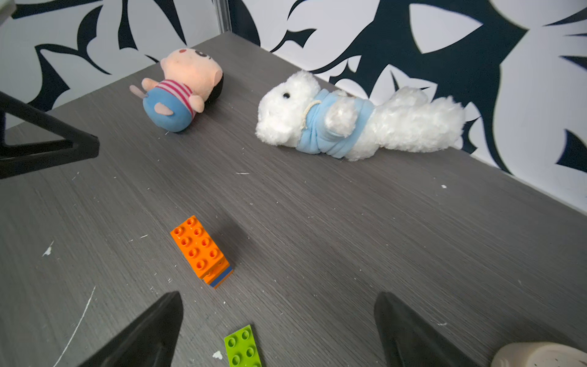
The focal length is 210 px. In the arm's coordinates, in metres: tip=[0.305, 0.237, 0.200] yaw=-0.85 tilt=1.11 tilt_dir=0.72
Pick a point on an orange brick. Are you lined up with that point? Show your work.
Orange brick: at (198, 247)
Where the gripper would land if lowered vertically: (285, 331)
Error right in the image ≈ -0.097 m
Error up in the image ≈ 0.067 m
Image right, in the arm's axes = (cos(yaw), sin(yaw)) = (cos(-0.85), sin(-0.85)) = (0.660, -0.751)
Image up, in the arm's axes = (-sin(yaw), cos(yaw)) = (0.751, 0.660)
Move = error right × image right + error up × image up = -0.097 × (0.660, -0.751) + 0.067 × (0.751, 0.660) = (-0.014, 0.117) m
Goal = tip + move = (0.305, 0.237) + (-0.014, 0.117) = (0.291, 0.354) m
Length of the move = √((-0.014)² + 0.117²) = 0.118 m
Lined up (within 0.02 m)? 0.118 ≥ 0.02, so no
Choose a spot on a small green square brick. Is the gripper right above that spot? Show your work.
Small green square brick: at (239, 342)
Where the gripper would land if lowered vertically: (285, 331)
Error right in the image ≈ -0.052 m
Error up in the image ≈ -0.010 m
Image right, in the arm's axes = (cos(yaw), sin(yaw)) = (cos(-0.85), sin(-0.85)) = (0.660, -0.751)
Image up, in the arm's axes = (-sin(yaw), cos(yaw)) = (0.751, 0.660)
Move = error right × image right + error up × image up = -0.052 × (0.660, -0.751) + (-0.010) × (0.751, 0.660) = (-0.042, 0.032) m
Goal = tip + move = (0.305, 0.237) + (-0.042, 0.032) = (0.263, 0.269) m
Length of the move = √((-0.042)² + 0.032²) = 0.053 m
Lined up (within 0.02 m)? 0.053 ≥ 0.02, so no
